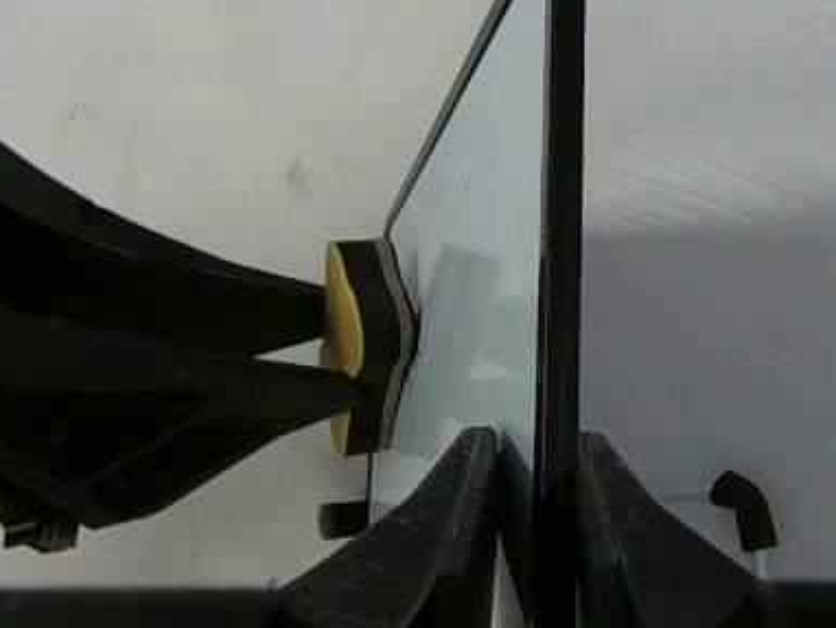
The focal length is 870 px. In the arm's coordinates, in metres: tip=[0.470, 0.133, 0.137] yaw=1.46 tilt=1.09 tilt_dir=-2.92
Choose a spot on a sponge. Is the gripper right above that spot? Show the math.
Sponge: at (373, 329)
Spot straight below the gripper: (758, 437)
Gap right in the image ≈ -0.077 m
Gap up in the image ≈ 0.029 m
Image right, in the arm's axes = (cos(yaw), sin(yaw)) = (cos(1.46), sin(1.46)) = (0.111, 0.994)
Image up, in the arm's axes = (-sin(yaw), cos(yaw)) = (-0.994, 0.111)
Move = gap right × image right + gap up × image up = -0.077 × (0.111, 0.994) + 0.029 × (-0.994, 0.111) = (-0.037, -0.073) m
New position = tip + move = (0.470, 0.133) + (-0.037, -0.073) = (0.433, 0.060) m
Distance to move = √((-0.037)² + (-0.073)²) = 0.082 m
Lined up (within 0.02 m)? 0.082 ≥ 0.02, so no
